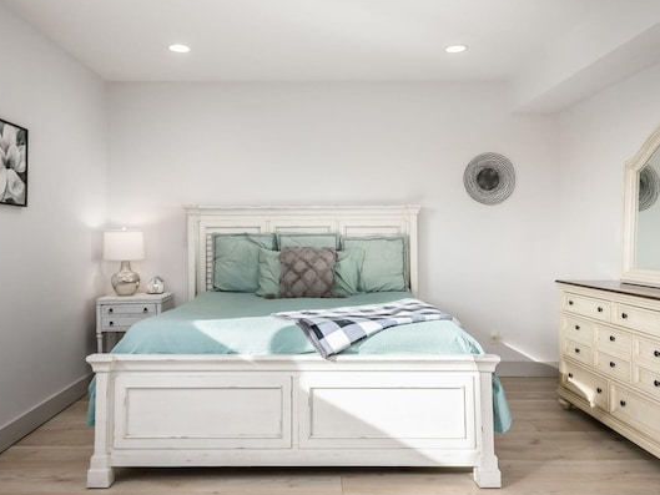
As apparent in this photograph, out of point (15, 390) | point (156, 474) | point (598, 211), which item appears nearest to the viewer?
point (156, 474)

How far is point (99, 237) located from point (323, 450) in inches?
109

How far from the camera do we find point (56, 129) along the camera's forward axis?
3.56 m

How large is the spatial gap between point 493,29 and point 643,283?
189 centimetres

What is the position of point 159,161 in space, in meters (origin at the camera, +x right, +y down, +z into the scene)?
(-1.48, -0.74, 4.46)

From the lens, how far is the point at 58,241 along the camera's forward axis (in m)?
3.55

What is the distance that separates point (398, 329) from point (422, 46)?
7.10 feet

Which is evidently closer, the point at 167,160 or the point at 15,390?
the point at 15,390

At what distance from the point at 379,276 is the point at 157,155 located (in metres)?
2.18

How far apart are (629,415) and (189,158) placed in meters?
3.68

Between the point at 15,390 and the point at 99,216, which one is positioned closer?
the point at 15,390

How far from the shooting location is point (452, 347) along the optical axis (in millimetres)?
2530

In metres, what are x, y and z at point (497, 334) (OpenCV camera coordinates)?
(1.44, 0.75, 4.50)

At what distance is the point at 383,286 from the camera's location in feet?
13.1

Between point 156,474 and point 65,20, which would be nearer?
point 156,474

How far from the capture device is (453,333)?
8.38 feet

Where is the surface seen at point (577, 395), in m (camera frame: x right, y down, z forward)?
(1.60, 0.96, 3.39)

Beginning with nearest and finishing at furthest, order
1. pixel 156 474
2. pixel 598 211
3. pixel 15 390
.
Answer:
pixel 156 474 < pixel 15 390 < pixel 598 211

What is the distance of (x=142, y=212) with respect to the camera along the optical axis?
445 cm

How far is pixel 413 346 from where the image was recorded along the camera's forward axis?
8.33 ft

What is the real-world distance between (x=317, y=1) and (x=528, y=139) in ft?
7.88

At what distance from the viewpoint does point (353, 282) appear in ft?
12.9

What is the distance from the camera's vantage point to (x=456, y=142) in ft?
14.8
